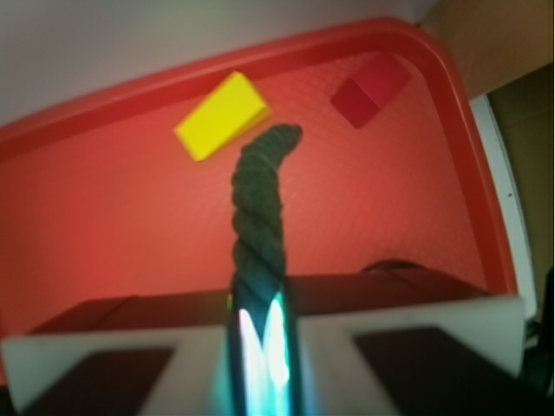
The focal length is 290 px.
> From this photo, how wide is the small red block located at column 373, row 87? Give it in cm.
3.0 cm
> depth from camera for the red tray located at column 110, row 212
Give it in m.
0.203 m
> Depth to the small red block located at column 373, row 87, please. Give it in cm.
19.7 cm
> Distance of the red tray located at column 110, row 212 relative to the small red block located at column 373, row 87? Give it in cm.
20.7 cm
